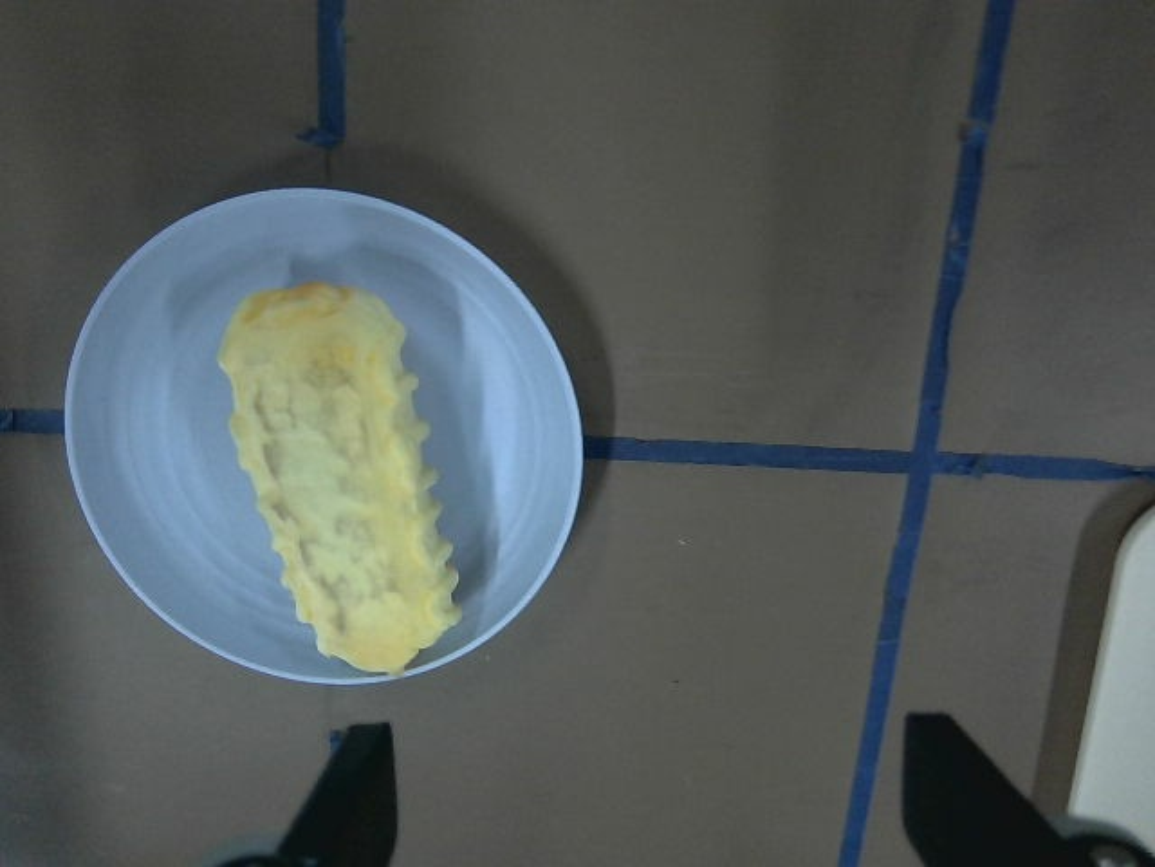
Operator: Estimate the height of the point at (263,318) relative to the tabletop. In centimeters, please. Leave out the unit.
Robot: 3.9
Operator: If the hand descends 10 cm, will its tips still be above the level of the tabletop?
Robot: yes
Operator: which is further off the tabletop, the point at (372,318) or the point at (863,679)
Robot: point at (372,318)
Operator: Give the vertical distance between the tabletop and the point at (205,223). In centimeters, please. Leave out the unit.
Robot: 2.0
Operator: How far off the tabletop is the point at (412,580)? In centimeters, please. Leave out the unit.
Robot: 4.4
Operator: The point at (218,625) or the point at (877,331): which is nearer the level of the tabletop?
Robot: point at (877,331)
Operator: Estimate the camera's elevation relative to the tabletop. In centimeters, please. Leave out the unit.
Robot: 33.6
